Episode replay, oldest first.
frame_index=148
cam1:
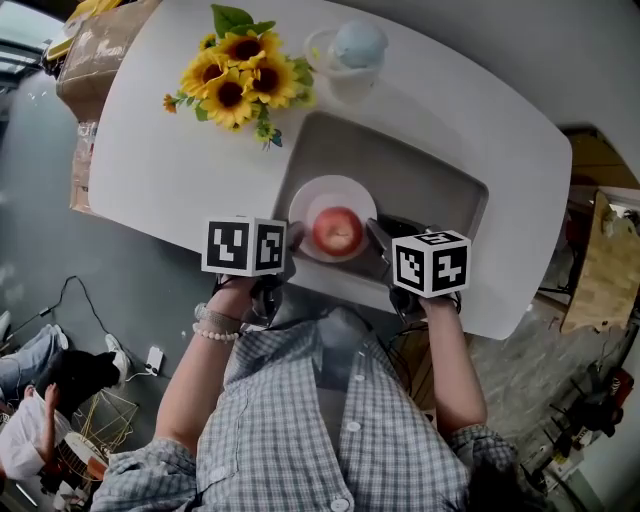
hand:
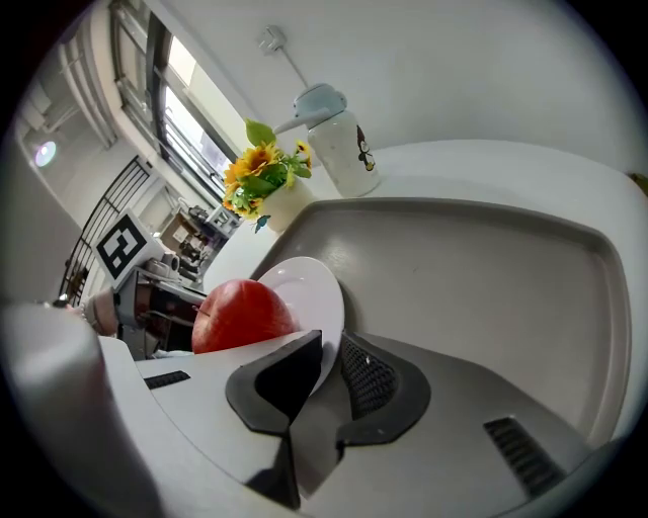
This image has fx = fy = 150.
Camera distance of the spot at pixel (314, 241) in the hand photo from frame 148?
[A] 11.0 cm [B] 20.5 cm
[B] 20.5 cm
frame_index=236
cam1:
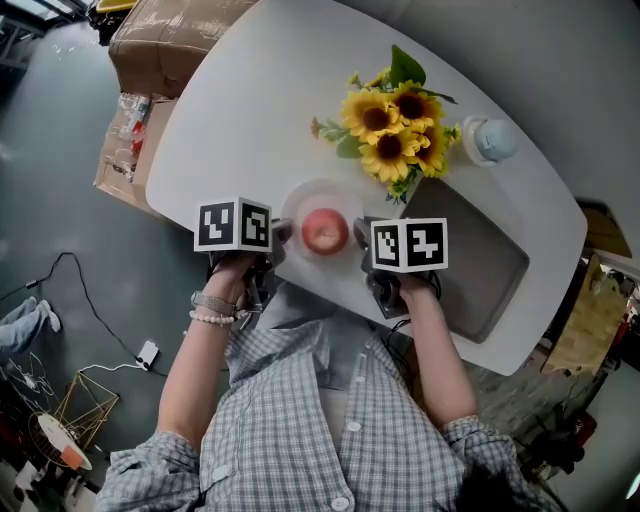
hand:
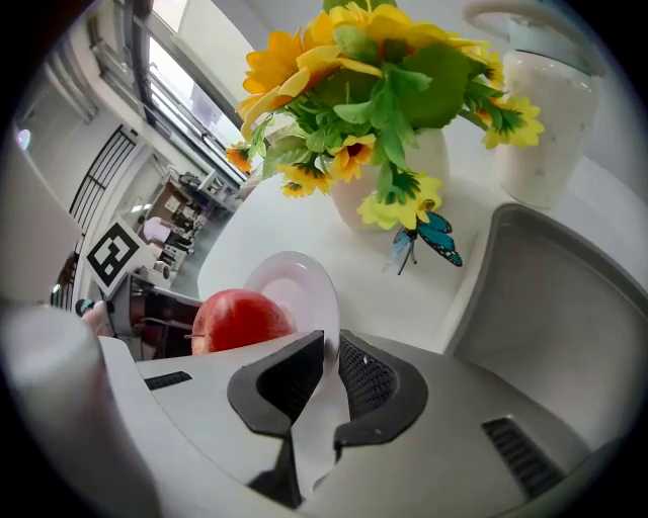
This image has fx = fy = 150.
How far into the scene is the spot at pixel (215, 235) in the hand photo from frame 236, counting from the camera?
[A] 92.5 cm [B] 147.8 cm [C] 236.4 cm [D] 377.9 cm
[C] 236.4 cm
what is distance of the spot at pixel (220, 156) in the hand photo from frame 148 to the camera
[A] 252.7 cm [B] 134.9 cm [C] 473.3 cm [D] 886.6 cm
[B] 134.9 cm
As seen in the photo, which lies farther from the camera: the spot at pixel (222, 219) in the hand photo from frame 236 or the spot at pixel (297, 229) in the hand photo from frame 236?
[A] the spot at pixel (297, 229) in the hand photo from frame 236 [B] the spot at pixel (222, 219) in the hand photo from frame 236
[B] the spot at pixel (222, 219) in the hand photo from frame 236
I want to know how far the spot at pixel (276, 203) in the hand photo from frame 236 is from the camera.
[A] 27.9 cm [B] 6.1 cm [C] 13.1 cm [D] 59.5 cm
[A] 27.9 cm
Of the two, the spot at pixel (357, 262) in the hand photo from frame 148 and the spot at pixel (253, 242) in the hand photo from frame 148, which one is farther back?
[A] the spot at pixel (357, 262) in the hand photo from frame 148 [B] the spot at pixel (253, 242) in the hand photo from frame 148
[B] the spot at pixel (253, 242) in the hand photo from frame 148
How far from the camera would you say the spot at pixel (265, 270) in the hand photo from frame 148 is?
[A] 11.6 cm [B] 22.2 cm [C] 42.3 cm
[B] 22.2 cm
